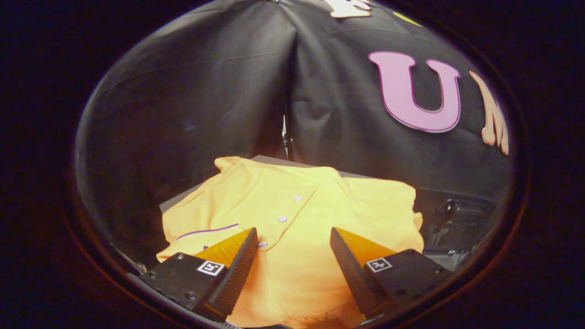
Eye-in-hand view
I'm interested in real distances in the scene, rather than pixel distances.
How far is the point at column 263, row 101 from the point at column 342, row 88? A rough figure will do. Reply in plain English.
distance from the point at column 263, row 101 to the point at column 342, row 88 is roughly 26 centimetres

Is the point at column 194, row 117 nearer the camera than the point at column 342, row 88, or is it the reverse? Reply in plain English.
Of the two, the point at column 194, row 117 and the point at column 342, row 88, the one nearest the camera is the point at column 194, row 117.

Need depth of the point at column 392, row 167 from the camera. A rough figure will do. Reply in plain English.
Looking through the camera, the point at column 392, row 167 is about 43 centimetres away.

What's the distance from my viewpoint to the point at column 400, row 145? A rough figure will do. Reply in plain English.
Seen from the camera, the point at column 400, row 145 lies at a depth of 39 centimetres.

